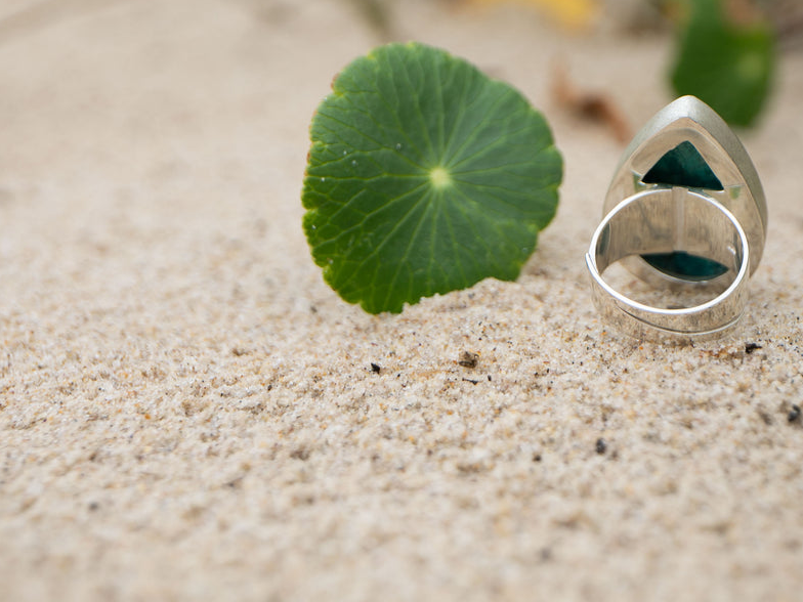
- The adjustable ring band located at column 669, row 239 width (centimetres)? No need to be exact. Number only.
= 2
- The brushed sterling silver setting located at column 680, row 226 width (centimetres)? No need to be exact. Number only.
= 2
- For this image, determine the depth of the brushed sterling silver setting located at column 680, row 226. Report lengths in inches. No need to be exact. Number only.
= 6
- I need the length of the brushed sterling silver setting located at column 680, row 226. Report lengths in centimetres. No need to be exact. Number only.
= 3
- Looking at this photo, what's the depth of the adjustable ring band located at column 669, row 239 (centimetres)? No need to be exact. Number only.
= 16
